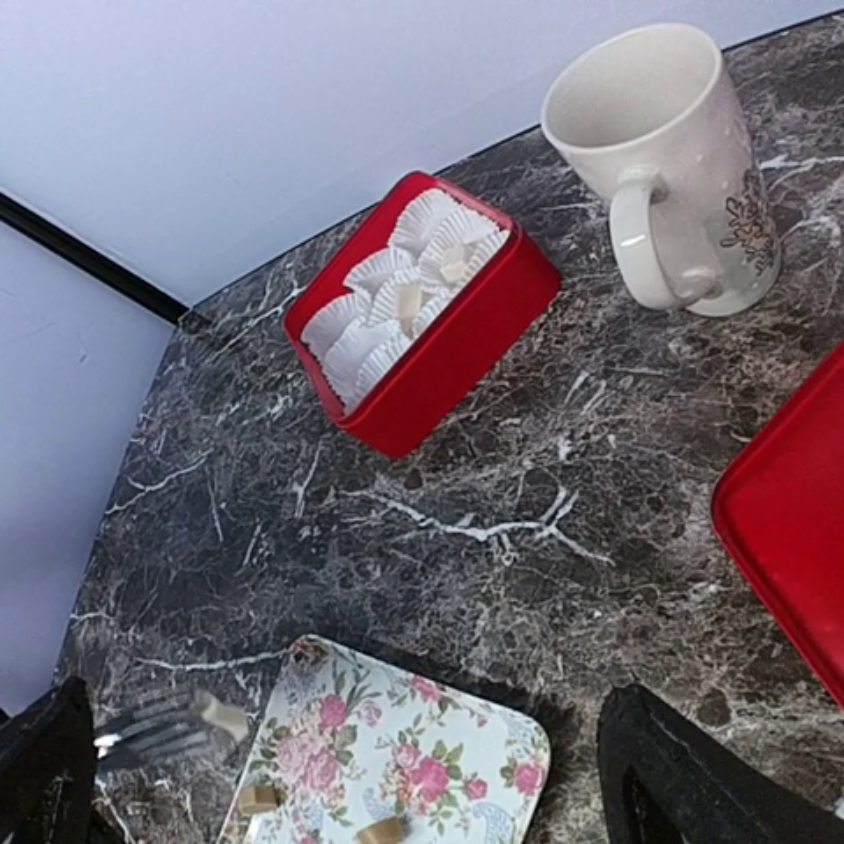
Q1. Which side of the photo, bottom or top, should a crop start from so that the cream mug disappears before the red lid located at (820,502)?
A1. Top

Q2. Relative to the red lid, is steering to the left a move away from or toward it?
A2. Away from

Q3. Does moving the red lid a short way to the right in the image take it farther from the cream mug?
A3. Yes

Q4. Which of right or left would make the claim 'the cream mug isn't on the gripper's ___' a lie, judging by the camera view?
A4. Right

